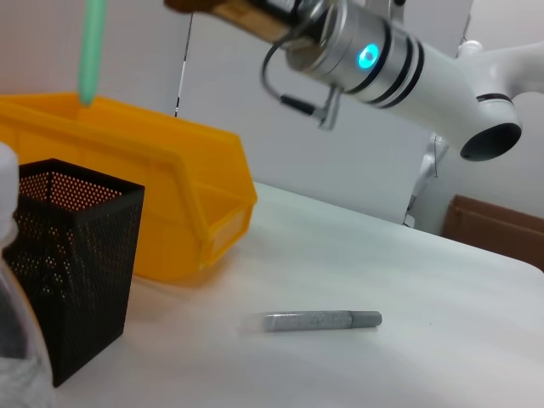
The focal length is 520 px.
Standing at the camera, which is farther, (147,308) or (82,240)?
(147,308)

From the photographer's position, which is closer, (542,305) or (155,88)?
(542,305)

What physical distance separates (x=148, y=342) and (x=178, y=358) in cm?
2.6

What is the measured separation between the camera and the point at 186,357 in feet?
1.161

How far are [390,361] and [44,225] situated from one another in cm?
27.4

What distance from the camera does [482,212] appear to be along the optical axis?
2575 millimetres

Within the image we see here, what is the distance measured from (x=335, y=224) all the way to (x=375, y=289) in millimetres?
186

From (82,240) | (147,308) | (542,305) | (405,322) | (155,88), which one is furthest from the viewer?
(155,88)

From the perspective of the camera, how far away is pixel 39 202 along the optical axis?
0.274 m

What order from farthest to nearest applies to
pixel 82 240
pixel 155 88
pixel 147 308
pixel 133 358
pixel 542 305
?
pixel 155 88 > pixel 542 305 > pixel 147 308 > pixel 133 358 > pixel 82 240

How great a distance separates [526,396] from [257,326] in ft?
0.702

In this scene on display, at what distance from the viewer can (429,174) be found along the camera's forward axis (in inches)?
82.03

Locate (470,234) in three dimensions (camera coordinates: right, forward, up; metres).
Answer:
(0.907, 2.320, -0.124)

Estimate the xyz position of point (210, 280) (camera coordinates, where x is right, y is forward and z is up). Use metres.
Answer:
(-0.051, 0.468, -0.067)

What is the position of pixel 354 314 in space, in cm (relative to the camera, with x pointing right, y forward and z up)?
(7.4, 43.6, -9.1)

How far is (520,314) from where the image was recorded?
552mm

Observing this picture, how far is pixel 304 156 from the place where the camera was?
0.808 meters

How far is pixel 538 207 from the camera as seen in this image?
2540 mm

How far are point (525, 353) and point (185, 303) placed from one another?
0.308 meters

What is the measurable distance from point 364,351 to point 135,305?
18.2 centimetres

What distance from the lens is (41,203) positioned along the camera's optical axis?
273 mm

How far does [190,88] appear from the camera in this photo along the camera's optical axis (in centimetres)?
81.9
